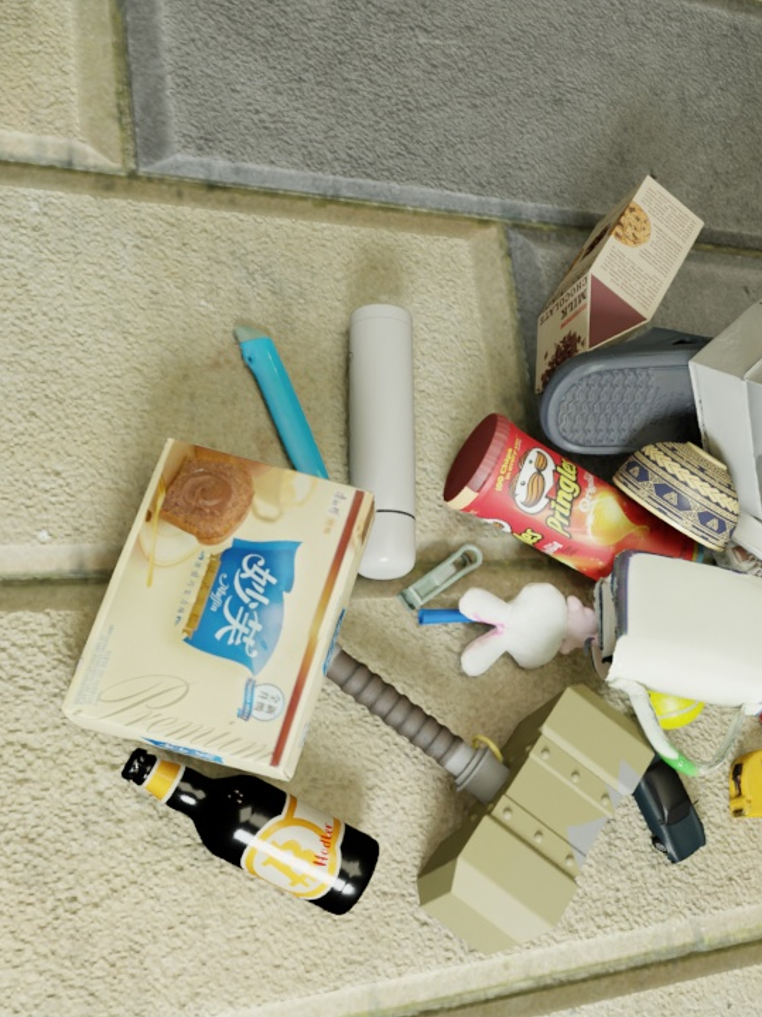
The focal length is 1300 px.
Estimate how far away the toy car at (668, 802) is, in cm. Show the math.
Edge pixels: (650, 763), (692, 855)
Real size: about 8.5 cm
Apparent size = sqrt((692 - 650)^2 + (855 - 763)^2) = 101 px
Distance = focal length * real size / apparent size = 1300 * 8.5 / 101 = 109.4 cm
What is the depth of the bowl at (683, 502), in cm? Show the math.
Edge pixels: (628, 457), (735, 529)
Real size: about 10.9 cm
Apparent size = sqrt((735 - 628)^2 + (529 - 457)^2) = 129 px
Distance = focal length * real size / apparent size = 1300 * 10.9 / 129 = 109.8 cm
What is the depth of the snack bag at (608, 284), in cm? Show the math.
Edge pixels: (669, 191), (535, 392)
Real size: about 22.1 cm
Apparent size = sqrt((669 - 535)^2 + (392 - 191)^2) = 242 px
Distance = focal length * real size / apparent size = 1300 * 22.1 / 242 = 118.7 cm
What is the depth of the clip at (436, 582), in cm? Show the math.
Edge pixels: (405, 604), (479, 548)
Real size: about 7.5 cm
Apparent size = sqrt((479 - 405)^2 + (604 - 548)^2) = 93 px
Distance = focal length * real size / apparent size = 1300 * 7.5 / 93 = 104.8 cm
